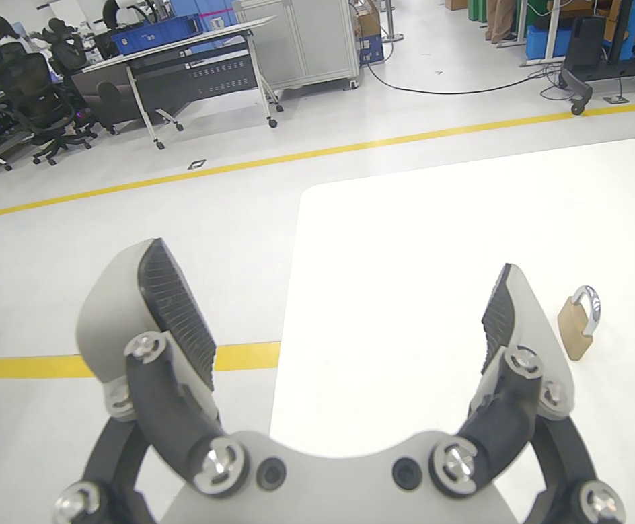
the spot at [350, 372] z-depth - 302 mm
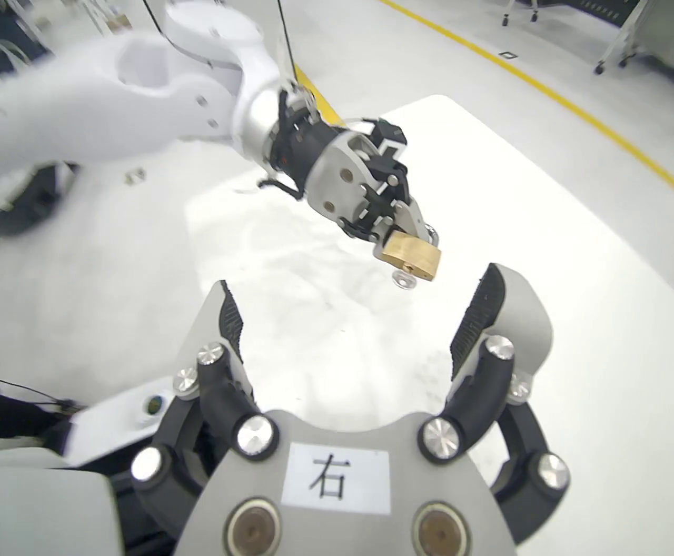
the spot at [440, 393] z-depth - 287 mm
